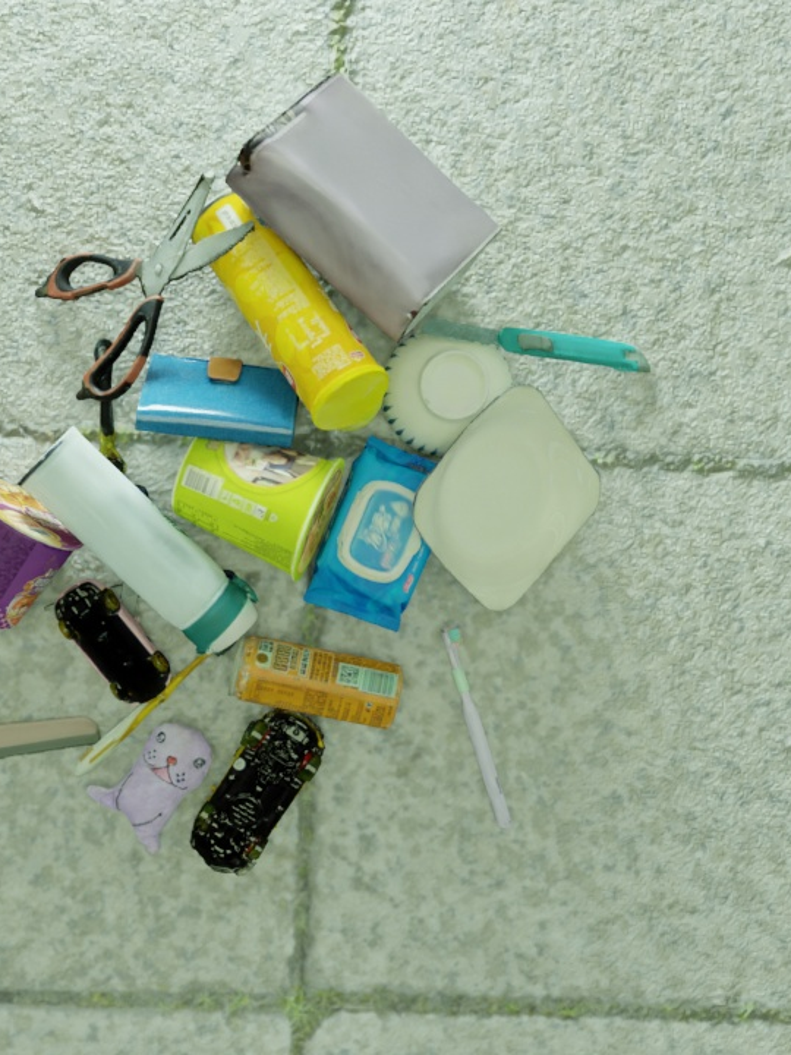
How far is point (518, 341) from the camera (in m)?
1.155
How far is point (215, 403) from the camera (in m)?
1.119
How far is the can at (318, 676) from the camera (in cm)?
116.8
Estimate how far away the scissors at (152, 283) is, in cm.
112.8
